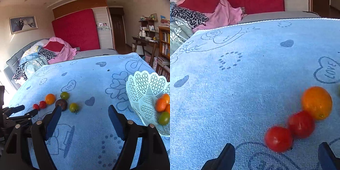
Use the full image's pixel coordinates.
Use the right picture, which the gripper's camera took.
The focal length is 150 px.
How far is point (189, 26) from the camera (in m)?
0.822
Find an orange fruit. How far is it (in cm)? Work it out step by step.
Location: (317, 102)
Endpoints: (303, 91), (330, 112)
Size in pixels = sqrt((330 - 303)^2 + (112 - 91)^2) = 34 px
Physical size ≈ 3.9 cm
Distance = focal length * physical size / size in pixels = 150 * 3.9 / 34 = 17.2 cm
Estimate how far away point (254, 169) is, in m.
0.136
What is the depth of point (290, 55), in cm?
27.5
